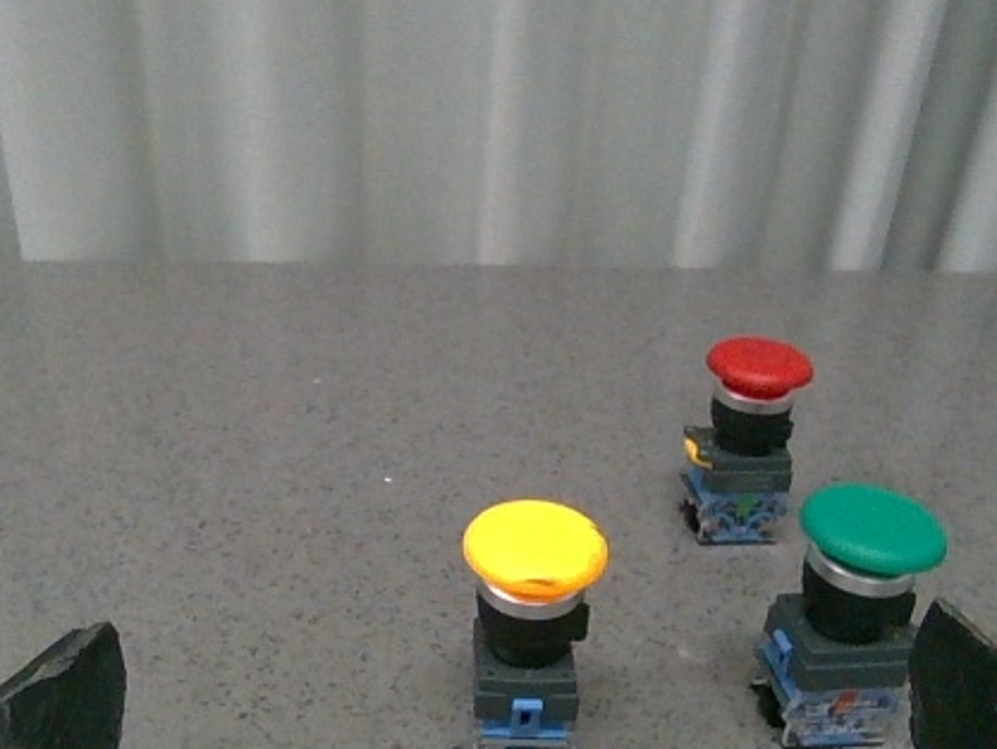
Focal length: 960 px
Query: gripper to the yellow button seen at x=534, y=601: go left or go right?
Result: Right
Query: What distance lies between the red button seen at x=749, y=431 and the tips of the gripper? [centimetres]
Result: 28.1 cm
Query: How far apart sideways are the gripper tips and the green button seen at x=857, y=611, and in what direction? [centimetres]
Result: 11.3 cm to the right
